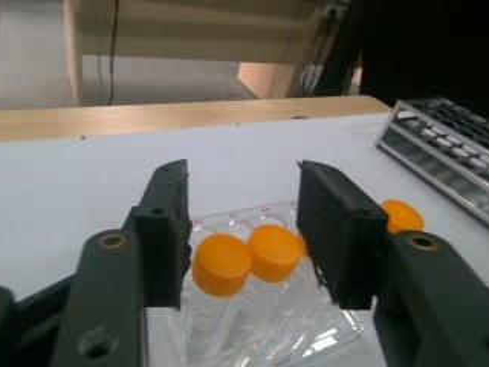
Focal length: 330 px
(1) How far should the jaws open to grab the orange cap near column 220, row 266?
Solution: 1.9 centimeters.
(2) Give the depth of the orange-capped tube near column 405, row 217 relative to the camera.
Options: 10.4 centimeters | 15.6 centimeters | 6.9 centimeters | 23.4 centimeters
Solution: 15.6 centimeters
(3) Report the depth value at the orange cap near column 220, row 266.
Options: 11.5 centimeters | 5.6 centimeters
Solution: 11.5 centimeters
